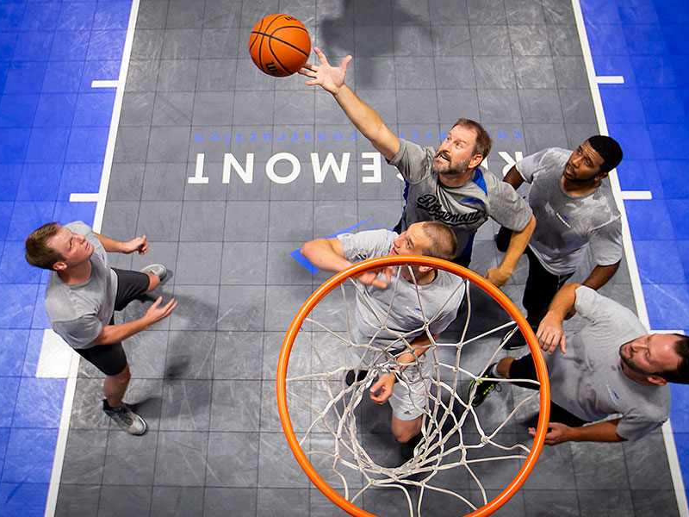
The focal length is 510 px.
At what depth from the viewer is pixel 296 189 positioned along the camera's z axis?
16.3ft

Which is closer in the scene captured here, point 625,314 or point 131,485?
point 625,314

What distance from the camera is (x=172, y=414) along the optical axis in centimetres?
415

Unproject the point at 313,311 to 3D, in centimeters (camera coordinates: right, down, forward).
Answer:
(-27, 46, 444)

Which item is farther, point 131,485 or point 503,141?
point 503,141

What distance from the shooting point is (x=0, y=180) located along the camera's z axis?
16.9ft

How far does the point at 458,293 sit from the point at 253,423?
2.00 meters

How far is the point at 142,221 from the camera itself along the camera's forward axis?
192 inches

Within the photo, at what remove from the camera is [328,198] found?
4.93 metres

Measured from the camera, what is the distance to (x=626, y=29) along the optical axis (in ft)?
18.8

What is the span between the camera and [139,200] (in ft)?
16.3

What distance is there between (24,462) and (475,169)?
4080mm

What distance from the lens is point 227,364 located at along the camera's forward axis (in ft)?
14.1

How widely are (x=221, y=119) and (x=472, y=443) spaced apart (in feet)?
12.8

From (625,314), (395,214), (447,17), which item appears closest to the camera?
(625,314)

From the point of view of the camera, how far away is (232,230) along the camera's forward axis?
4.83m

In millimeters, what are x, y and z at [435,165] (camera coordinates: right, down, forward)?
(572, -588, 3227)

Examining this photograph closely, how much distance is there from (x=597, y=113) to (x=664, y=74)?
39.6 inches

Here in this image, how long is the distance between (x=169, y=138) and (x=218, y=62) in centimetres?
106

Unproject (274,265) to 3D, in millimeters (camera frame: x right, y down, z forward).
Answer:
(-639, 67, 4680)

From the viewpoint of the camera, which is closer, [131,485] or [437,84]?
[131,485]

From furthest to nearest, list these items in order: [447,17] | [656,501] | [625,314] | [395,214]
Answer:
[447,17] > [395,214] > [656,501] > [625,314]

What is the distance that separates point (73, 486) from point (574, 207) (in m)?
4.23
